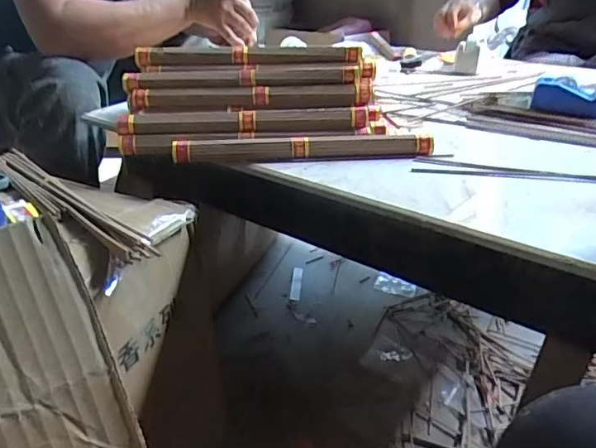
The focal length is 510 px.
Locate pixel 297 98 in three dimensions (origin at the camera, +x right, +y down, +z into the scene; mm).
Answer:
(-1, -162, 663)

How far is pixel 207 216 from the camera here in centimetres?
94.0

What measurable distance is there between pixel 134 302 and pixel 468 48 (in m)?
0.804

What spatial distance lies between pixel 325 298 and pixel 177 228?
57.1 centimetres

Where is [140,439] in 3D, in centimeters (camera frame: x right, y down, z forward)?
(-7.9, 10.8, 25.3)

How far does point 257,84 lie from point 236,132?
3.16 inches

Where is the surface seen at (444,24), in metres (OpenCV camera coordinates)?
(0.311, -0.425, 1.099)

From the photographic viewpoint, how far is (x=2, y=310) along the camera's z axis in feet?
0.759

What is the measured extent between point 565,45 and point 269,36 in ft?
5.490

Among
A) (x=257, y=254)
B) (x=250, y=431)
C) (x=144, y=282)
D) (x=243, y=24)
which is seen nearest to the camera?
(x=144, y=282)

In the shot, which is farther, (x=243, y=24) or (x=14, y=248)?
(x=243, y=24)

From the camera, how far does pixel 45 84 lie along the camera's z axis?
32.49 inches

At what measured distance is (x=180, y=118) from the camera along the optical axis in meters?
0.647

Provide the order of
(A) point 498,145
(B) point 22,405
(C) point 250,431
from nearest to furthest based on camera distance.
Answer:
(B) point 22,405
(A) point 498,145
(C) point 250,431

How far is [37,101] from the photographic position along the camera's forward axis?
82.6 cm

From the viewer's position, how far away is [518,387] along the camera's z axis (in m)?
0.859

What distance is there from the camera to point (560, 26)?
1.281 m

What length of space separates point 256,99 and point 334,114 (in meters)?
0.109

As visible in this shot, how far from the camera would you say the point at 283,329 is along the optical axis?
1013mm

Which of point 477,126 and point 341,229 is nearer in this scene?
point 341,229

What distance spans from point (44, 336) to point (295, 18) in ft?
8.583

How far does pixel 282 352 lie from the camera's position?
0.978m

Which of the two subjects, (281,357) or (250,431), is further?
(281,357)
